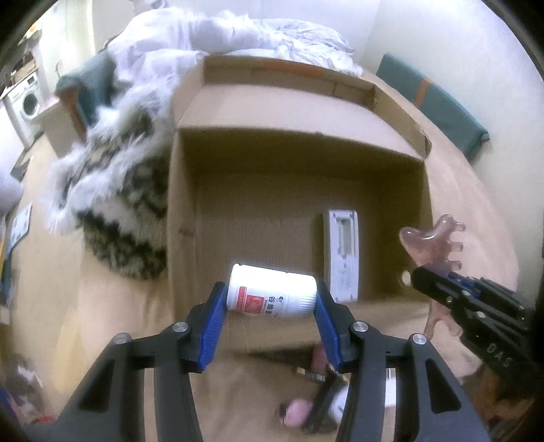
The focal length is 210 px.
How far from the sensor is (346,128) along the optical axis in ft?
0.639

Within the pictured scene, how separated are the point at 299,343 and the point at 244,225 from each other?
0.502 ft

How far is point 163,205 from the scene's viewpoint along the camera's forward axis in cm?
20.6

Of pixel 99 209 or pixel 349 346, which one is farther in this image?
pixel 99 209

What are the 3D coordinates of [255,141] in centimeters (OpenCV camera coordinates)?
(-1.3, -8.2, 17.9)

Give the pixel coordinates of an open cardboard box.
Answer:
[190, 211]

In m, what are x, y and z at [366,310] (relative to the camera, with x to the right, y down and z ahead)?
(0.113, 0.094, 0.217)

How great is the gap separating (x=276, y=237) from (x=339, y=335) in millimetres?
193

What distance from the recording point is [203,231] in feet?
0.810

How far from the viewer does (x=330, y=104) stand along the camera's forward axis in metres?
0.248

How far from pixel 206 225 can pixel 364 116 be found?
0.266 metres

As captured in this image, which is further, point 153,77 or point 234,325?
point 153,77

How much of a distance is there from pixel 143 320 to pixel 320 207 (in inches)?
10.85

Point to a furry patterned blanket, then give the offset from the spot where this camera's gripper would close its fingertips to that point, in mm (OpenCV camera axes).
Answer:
(115,203), offset (-179, -66, 63)

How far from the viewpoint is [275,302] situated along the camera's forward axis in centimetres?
10.3

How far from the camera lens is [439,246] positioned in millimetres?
122

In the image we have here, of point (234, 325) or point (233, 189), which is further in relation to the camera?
point (233, 189)

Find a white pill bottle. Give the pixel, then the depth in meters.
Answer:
[270, 295], 0.103 meters

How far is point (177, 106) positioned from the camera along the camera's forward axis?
15.0cm

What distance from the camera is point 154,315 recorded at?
216mm
